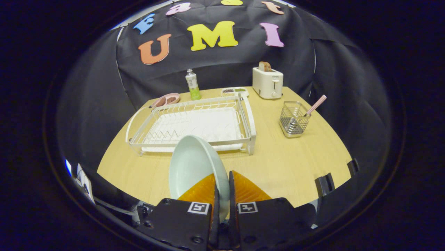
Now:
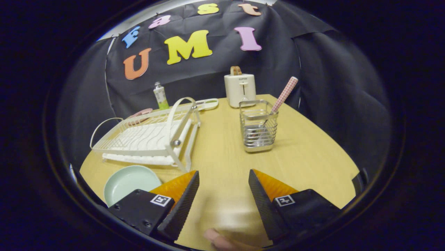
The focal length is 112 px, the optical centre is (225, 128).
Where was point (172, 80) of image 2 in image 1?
[196, 66]
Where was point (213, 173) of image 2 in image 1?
[270, 151]
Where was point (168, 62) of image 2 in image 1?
[192, 49]
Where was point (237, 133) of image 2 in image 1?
[275, 122]
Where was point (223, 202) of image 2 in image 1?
[282, 169]
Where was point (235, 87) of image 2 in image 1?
[267, 82]
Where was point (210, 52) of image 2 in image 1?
[236, 43]
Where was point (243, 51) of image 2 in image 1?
[267, 45]
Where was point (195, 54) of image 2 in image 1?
[221, 43]
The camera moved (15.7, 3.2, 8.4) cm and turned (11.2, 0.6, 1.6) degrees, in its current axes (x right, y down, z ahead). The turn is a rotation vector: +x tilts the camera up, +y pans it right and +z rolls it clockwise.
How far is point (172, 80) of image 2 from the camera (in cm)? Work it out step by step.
In image 1: (196, 66)
Lens distortion: too large to triangulate
Depth ≈ 67.6 cm
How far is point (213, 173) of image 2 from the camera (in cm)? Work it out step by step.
In image 1: (270, 151)
Lens distortion: too large to triangulate
Depth ≈ 20.4 cm
